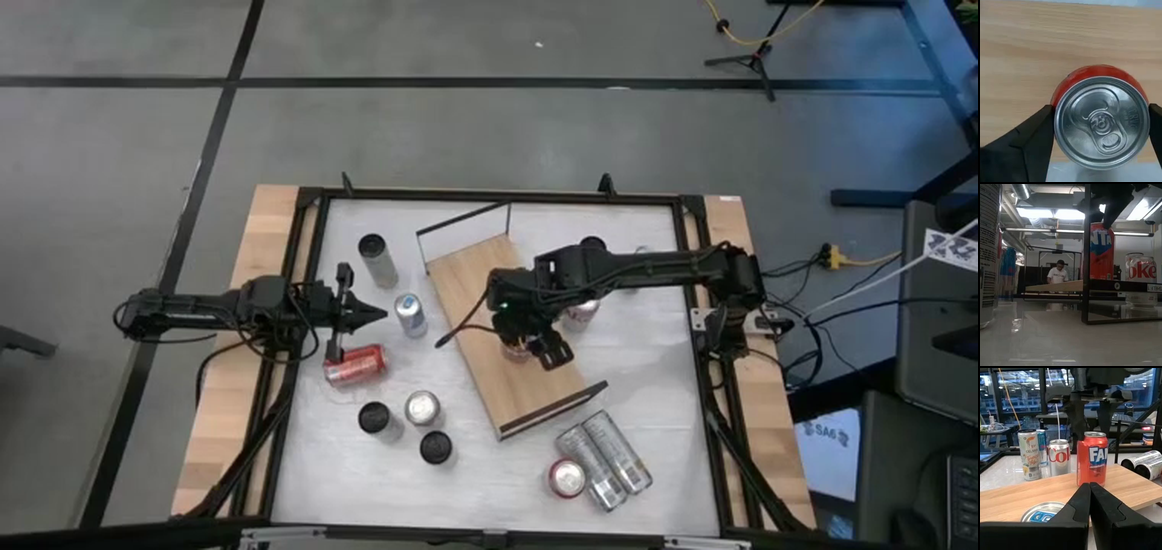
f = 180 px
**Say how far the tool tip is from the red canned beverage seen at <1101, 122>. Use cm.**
approx 0.9 cm

